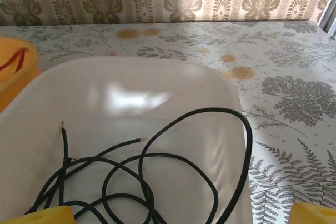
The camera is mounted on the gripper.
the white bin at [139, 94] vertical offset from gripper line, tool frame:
Up: 1.5cm
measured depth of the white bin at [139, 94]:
21.6cm
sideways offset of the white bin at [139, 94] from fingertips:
Left: 4.0cm
